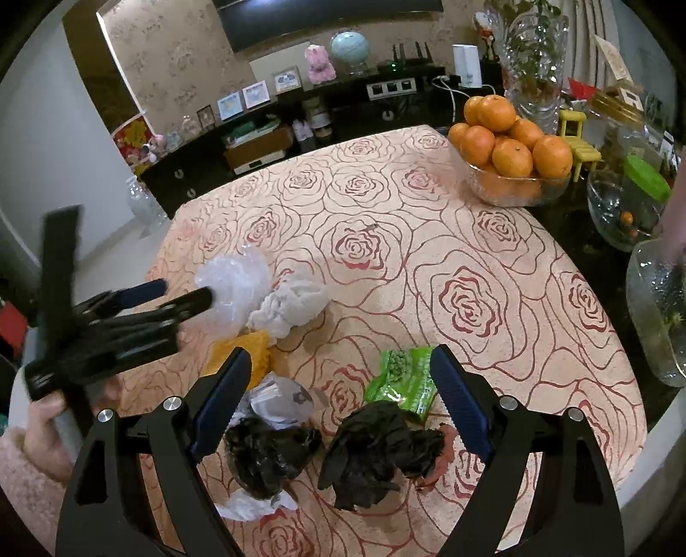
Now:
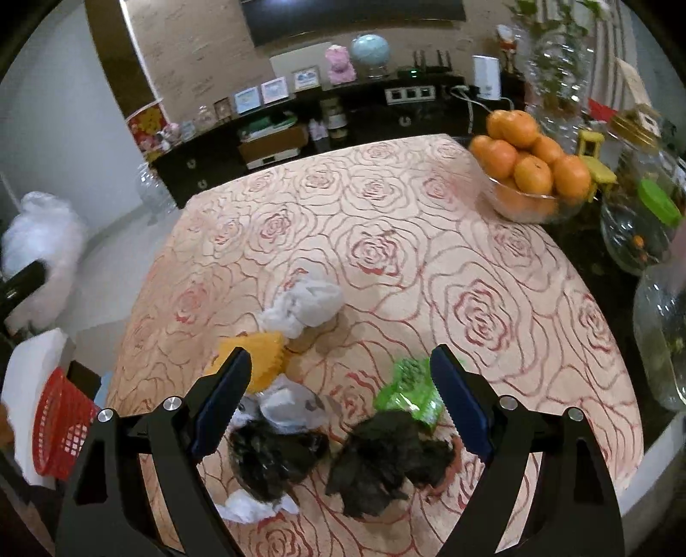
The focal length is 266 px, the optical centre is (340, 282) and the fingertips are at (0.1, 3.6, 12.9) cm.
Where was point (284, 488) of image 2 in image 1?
[281, 484]
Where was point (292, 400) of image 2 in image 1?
[281, 396]
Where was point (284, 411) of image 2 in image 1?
[275, 408]
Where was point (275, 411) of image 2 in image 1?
[266, 409]
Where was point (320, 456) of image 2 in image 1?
[314, 451]
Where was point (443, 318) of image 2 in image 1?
[429, 308]
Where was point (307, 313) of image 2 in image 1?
[293, 313]
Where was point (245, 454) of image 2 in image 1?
[239, 452]
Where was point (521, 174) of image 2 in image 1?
[500, 158]
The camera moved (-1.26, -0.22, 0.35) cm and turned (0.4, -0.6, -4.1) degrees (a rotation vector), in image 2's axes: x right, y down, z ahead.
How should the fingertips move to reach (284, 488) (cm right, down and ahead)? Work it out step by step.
In image 1: (281, 484)
Lens distortion: too large to triangulate
Depth by eye ≈ 14.3 cm
Right of the camera ≈ -4.0 cm
Down from the camera ≈ 14.6 cm
From the fingertips = (right, down, depth) − fingertips = (-4.0, 14.6, 14.3) − (0.1, 3.6, 12.9) = (-4.1, 11.0, 1.4) cm
If I closed now, would that point be between the fingertips? no
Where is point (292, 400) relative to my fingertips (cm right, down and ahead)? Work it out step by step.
In image 1: (281, 396)
Lens distortion: too large to triangulate
Depth by eye ≈ 17.0 cm
Right of the camera ≈ -3.3 cm
Down from the camera ≈ 8.2 cm
From the fingertips = (right, down, depth) − fingertips = (-3.3, 8.2, 17.0) − (0.1, 3.6, 12.9) = (-3.4, 4.6, 4.1) cm
If I closed now, would that point be between the fingertips? no
